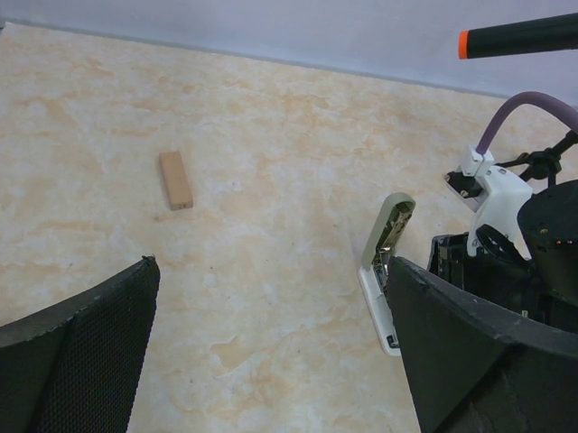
Of the spot at column 45, row 59 and the spot at column 69, row 397, nearest the camera position is the spot at column 69, row 397.
The distance from the camera to the spot at column 166, row 261 is 41.5 cm.
Taking depth into account, the spot at column 52, row 269 and the spot at column 69, row 397 are 35.7 cm apart.
The camera sees the spot at column 336, row 175 at a depth of 54.1 cm.
A straight line from the spot at column 45, row 59 to the spot at column 336, row 175 would be 43.2 cm long.
